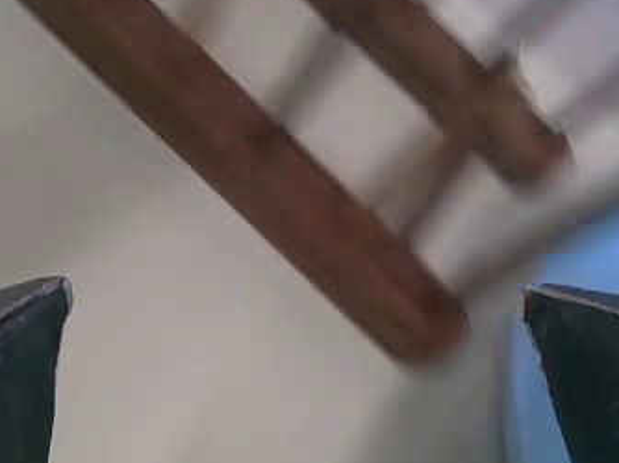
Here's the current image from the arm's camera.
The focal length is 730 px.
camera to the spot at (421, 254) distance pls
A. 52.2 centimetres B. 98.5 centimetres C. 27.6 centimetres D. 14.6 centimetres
C
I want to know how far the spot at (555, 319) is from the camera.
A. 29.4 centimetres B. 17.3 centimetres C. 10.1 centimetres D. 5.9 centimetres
C
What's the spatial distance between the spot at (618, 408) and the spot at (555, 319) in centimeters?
1.8 centimetres
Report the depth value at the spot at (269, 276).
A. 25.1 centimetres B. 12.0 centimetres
A
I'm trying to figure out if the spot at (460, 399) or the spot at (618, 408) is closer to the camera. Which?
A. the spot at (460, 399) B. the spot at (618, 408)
B
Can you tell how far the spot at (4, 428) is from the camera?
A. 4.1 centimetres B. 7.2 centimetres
B
